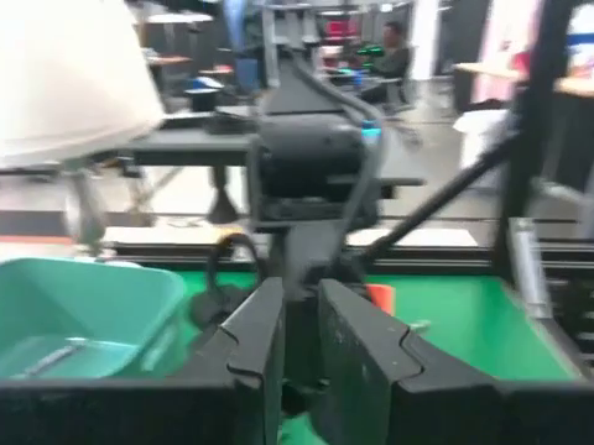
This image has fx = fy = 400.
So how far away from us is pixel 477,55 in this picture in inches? 164.6 in
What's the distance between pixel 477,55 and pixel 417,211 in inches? 166.5 in
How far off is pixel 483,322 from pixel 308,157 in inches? 17.2 in
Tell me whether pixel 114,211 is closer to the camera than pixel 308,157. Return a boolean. false
